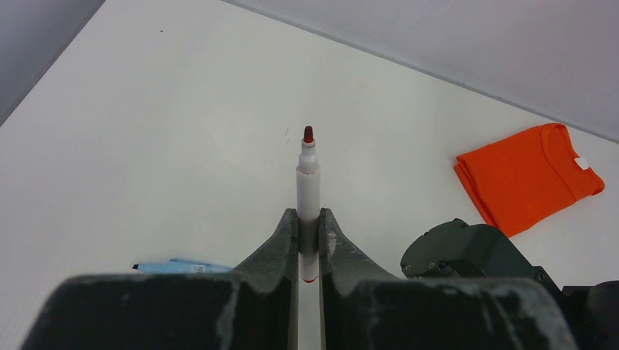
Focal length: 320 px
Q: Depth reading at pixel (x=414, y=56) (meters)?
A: Approximately 0.637 m.
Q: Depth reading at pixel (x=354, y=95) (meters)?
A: Approximately 0.552 m.
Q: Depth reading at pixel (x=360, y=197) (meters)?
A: Approximately 0.461 m.
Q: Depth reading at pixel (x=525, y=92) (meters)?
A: Approximately 0.672 m.
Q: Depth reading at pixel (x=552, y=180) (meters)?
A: Approximately 0.564 m.
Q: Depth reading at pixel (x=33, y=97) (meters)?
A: Approximately 0.393 m.
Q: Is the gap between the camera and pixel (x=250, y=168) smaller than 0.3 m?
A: no
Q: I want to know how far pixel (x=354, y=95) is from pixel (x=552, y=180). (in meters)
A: I get 0.391 m.
